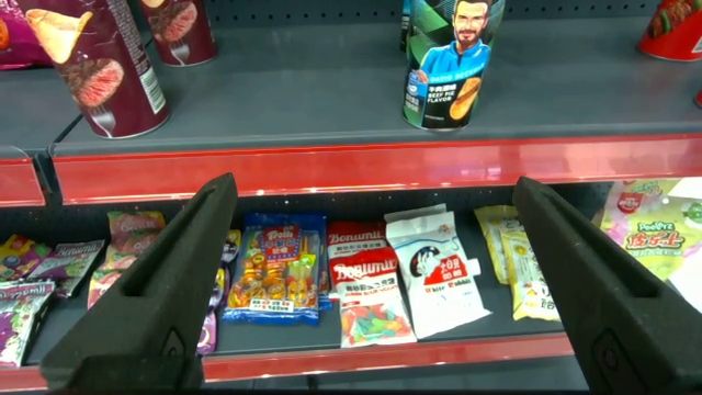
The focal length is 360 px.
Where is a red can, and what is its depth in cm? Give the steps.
Position in the image: (177, 17)
Opposite edges: (153, 36), (207, 21)
Size in pixels = √((207 − 153)² + (36 − 21)²) = 56 px
Real size ≈ 6.0 cm
Depth = focal length × real size ÷ size in pixels = 360 × 6.0 ÷ 56 = 38.6 cm
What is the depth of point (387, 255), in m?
0.665
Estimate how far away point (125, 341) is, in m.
0.065
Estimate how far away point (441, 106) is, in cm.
29.4
